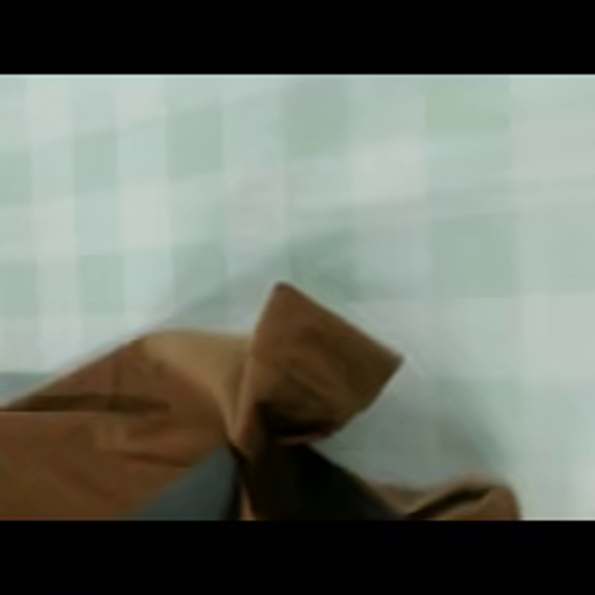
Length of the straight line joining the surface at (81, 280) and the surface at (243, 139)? Roughly 14.9 centimetres.
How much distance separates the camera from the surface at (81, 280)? Roughly 41.8 centimetres.
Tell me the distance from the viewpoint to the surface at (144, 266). Roughly 39.3 centimetres.
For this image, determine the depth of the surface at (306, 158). Roughly 34.1 centimetres.
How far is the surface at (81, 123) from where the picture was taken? Roughly 41.1 centimetres.
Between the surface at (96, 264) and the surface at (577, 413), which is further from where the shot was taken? The surface at (96, 264).
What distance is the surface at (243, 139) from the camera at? Roughly 35.9 centimetres.
